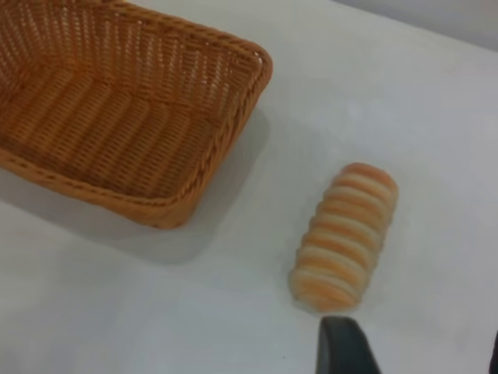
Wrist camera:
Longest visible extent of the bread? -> 5.7 inches
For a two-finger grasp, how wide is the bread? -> 2.5 inches
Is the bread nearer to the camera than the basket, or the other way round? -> the bread
